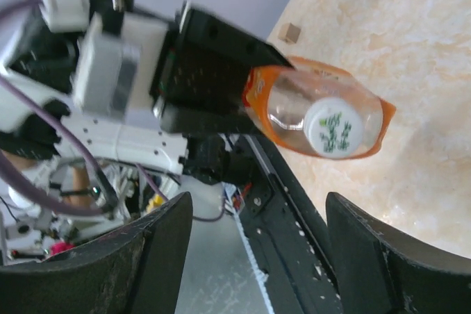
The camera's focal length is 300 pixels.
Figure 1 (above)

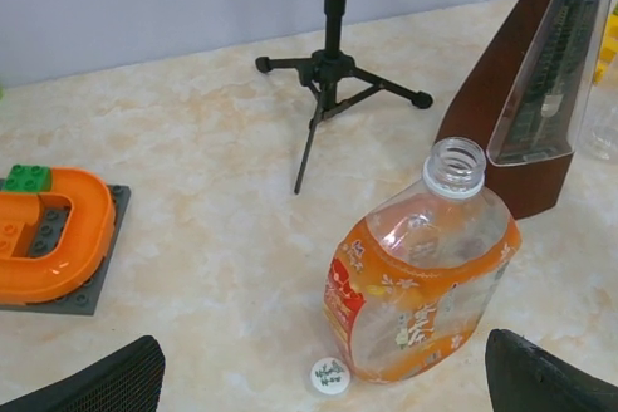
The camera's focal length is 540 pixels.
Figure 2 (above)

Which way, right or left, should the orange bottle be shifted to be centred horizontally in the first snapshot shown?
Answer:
left
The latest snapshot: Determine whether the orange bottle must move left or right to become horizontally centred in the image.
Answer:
left
